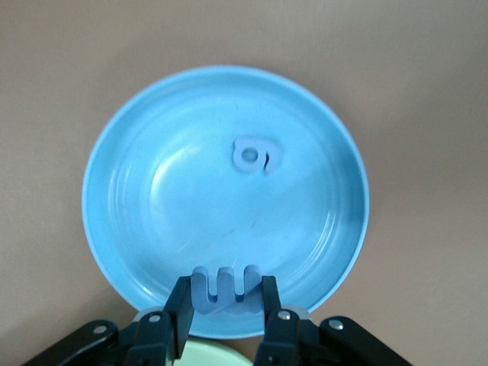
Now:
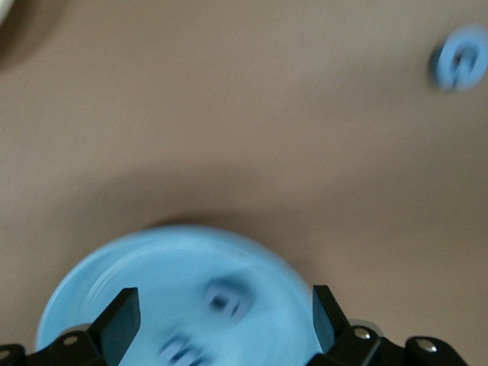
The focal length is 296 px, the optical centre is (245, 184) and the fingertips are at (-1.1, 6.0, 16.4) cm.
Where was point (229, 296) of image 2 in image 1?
[258, 148]
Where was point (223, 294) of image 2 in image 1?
[251, 147]
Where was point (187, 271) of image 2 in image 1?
[212, 130]
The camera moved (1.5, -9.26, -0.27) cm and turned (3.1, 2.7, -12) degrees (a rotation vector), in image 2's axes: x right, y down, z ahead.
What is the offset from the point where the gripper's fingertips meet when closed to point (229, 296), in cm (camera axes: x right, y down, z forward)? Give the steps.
Same point in image 1: (258, 148)
Lens distortion: small
Without the rotation = (258, 148) rotated by (-3.1, -2.7, 12) degrees = (250, 166)
Disparity in y = 166 - 296 = -130 px
Pixels from centre = 166 - 184 = -18 px
Depth = (focal length * move down - pixels from centre * move ahead) / disparity = (296 * (-9.26) - (-18) * (-0.27)) / (-130) = (-2740.96 - 4.86) / (-130) = -2745.82 / (-130) = 21.1 cm
Right of the camera = (x - centre x) * depth / focal length = (229 - 245) * 21.1 / 296 = -1.1 cm
Down from the camera = (y - centre y) * depth / focal length = (296 - 184) * 21.1 / 296 = 8.0 cm
From the fingertips = (right, down, depth) - fingertips = (-1.1, 8.0, 21.1) - (-1.1, 6.0, 16.4) = (0.0, 2.0, 4.7) cm
Is that point where the fingertips would close? no
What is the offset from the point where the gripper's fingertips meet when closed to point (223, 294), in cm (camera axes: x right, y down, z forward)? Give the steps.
Same point in image 1: (251, 147)
Lens distortion: small
Without the rotation = (251, 147) rotated by (-3.1, -2.7, 12) degrees = (243, 164)
Disparity in y = 164 - 294 = -130 px
Pixels from centre = 164 - 184 = -20 px
Depth = (focal length * move down - pixels from centre * move ahead) / disparity = (296 * (-9.26) - (-20) * (-0.27)) / (-130) = (-2740.96 - 5.4) / (-130) = -2746.36 / (-130) = 21.1 cm
Right of the camera = (x - centre x) * depth / focal length = (223 - 245) * 21.1 / 296 = -1.6 cm
Down from the camera = (y - centre y) * depth / focal length = (294 - 184) * 21.1 / 296 = 7.8 cm
From the fingertips = (right, down, depth) - fingertips = (-1.6, 7.8, 21.1) - (-1.1, 6.0, 16.4) = (-0.5, 1.8, 4.7) cm
Is that point where the fingertips would close? no
